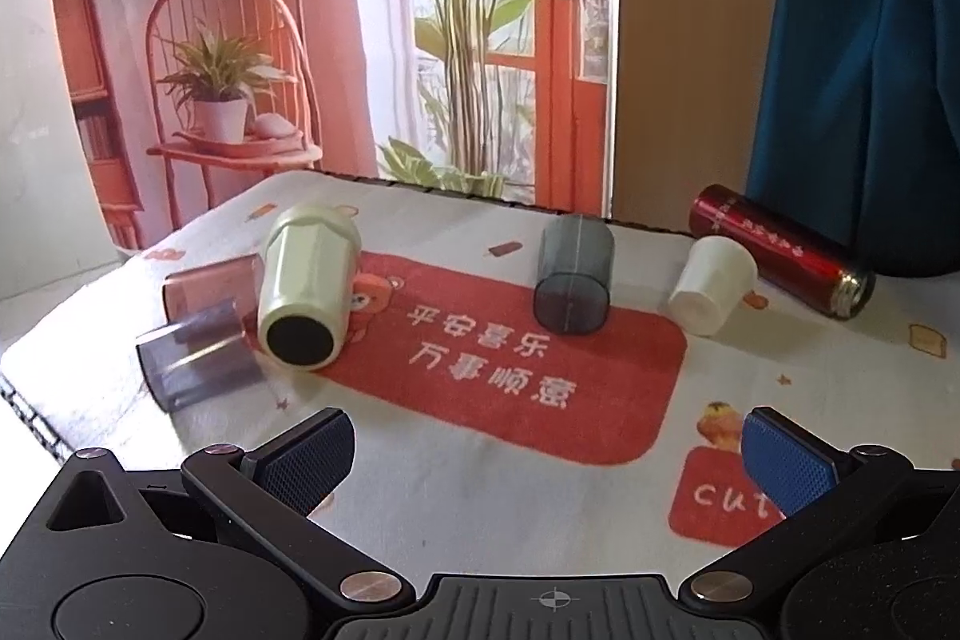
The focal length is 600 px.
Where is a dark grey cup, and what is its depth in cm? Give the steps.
Location: (574, 277)
Opposite edges: (537, 271), (610, 279)
Size in the image = sqrt((610 - 537)^2 + (279 - 271)^2) = 73 px
Physical size: about 6.1 cm
Depth = focal length * physical size / size in the image = 600 * 6.1 / 73 = 50.1 cm
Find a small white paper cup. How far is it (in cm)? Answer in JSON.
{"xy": [712, 285], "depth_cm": 46.8}
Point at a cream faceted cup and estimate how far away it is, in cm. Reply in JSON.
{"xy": [307, 285], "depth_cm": 42.9}
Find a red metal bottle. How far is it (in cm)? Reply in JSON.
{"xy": [780, 245], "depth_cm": 52.1}
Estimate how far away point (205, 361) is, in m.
0.398
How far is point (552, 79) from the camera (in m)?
0.827
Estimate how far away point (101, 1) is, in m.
0.859
